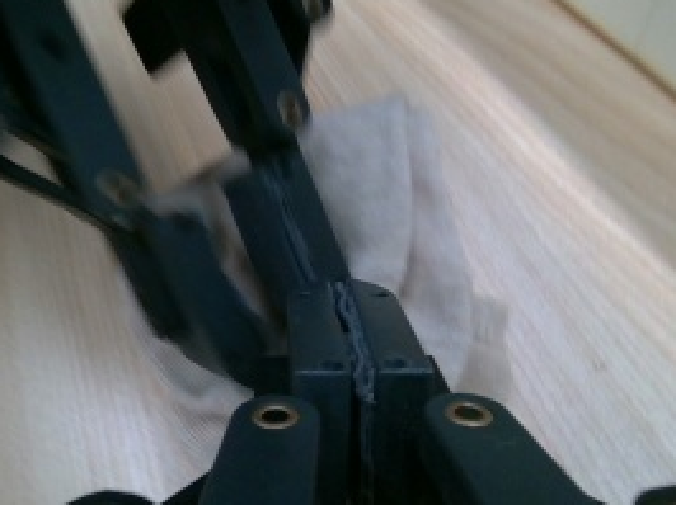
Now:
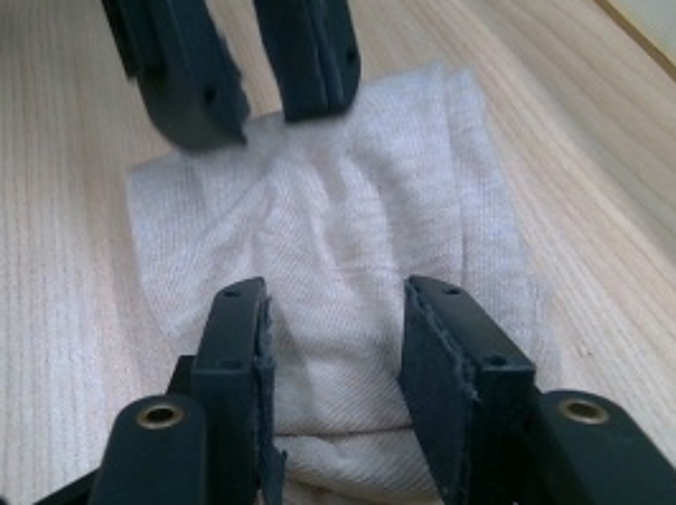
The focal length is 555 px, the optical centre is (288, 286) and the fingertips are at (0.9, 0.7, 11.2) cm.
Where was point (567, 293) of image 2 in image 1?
[576, 308]
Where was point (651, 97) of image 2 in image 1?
[632, 103]
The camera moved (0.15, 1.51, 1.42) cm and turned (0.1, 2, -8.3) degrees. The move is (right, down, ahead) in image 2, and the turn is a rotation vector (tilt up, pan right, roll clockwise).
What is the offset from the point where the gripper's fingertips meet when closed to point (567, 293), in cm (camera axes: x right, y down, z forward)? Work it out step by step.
In image 1: (576, 308)
Lens distortion: small
With the camera's turn undone = (576, 308) rotated by (-0.1, -2, 8.3) degrees = (546, 348)
Parallax in y = 348 - 293 = 55 px
Pixels from centre = 348 - 286 = 62 px
Depth = (focal length × move down - pixels from centre × move ahead) / parallax = (555 × 1.51 - 62 × 1.42) / 55 = (838.05 - 88.04) / 55 = 750.01 / 55 = 13.6 cm
Right of the camera = (x - centre x) × depth / focal length = (567 - 288) × 13.6 / 555 = 6.8 cm
Down from the camera = (y - centre y) × depth / focal length = (293 - 286) × 13.6 / 555 = 0.2 cm
From the fingertips = (right, down, depth) - fingertips = (6.8, 0.2, 13.6) - (0.9, 0.7, 11.2) = (5.9, -0.5, 2.4) cm
Between the fingers? no
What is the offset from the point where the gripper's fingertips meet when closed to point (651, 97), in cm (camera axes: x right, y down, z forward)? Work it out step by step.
In image 1: (632, 103)
Lens distortion: small
With the camera's turn undone = (632, 103) rotated by (-0.1, -2, 8.3) degrees = (628, 157)
Parallax in y = 157 - 97 = 60 px
Pixels from centre = 157 - 286 = -129 px
Depth = (focal length × move down - pixels from centre × move ahead) / parallax = (555 × 1.51 - (-129) × 1.42) / 60 = (838.05 - (-183.18)) / 60 = 1021.23 / 60 = 17.0 cm
Right of the camera ≈ 11.3 cm
Down from the camera ≈ -5.9 cm
From the fingertips = (right, down, depth) - fingertips = (11.3, -5.9, 17.0) - (0.9, 0.7, 11.2) = (10.4, -6.6, 5.8) cm
Between the fingers? no
